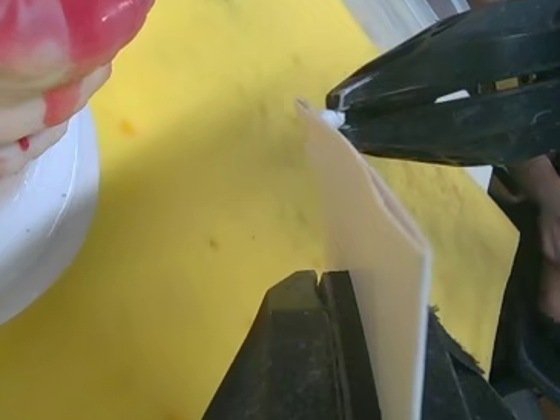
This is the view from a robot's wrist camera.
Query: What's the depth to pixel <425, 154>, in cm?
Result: 11.9 centimetres
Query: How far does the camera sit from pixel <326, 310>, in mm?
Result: 69 millimetres
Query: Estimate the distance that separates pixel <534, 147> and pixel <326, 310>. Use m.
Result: 0.078 metres
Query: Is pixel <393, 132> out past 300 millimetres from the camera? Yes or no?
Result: No
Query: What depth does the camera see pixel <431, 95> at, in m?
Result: 0.118 metres
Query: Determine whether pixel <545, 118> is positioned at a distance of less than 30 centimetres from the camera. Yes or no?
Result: Yes
